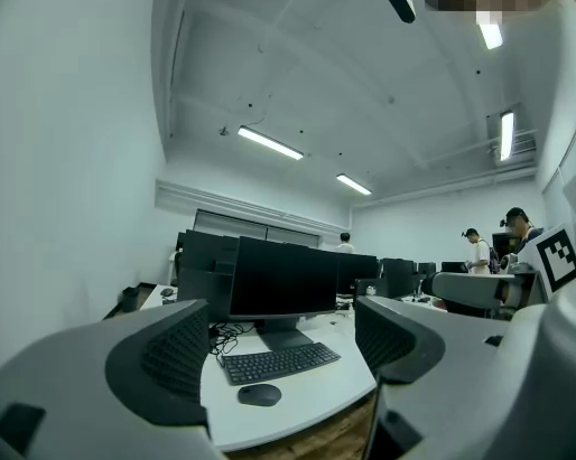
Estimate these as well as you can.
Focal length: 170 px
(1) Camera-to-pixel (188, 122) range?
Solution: 2.71 metres
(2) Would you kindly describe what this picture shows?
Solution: It shows a white-walled room with desks holding black monitors, a keyboard and a mouse in front, a few people in the background, and gripper jaws at the bottom edges.
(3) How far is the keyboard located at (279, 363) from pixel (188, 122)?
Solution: 3.91 metres
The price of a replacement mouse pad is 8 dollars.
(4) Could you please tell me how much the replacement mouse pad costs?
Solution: The replacement mouse pad costs 8 dollars.
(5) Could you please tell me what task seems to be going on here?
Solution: Possibly working at a computer desk
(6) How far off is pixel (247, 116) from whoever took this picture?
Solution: 2.63 metres
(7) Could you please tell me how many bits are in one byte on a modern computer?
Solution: Eight bits
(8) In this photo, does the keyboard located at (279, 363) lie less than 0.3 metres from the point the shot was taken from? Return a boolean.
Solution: False
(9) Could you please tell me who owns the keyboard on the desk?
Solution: I can't tell from the photo.
